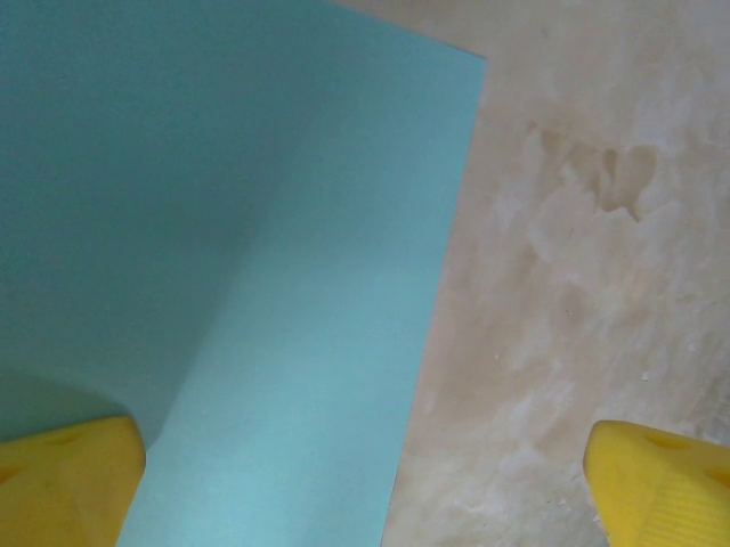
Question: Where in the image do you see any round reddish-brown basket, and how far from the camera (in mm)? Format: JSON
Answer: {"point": null, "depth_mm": null}

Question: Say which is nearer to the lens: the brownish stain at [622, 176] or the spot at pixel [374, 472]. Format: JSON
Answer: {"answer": "spot at pixel [374, 472]"}

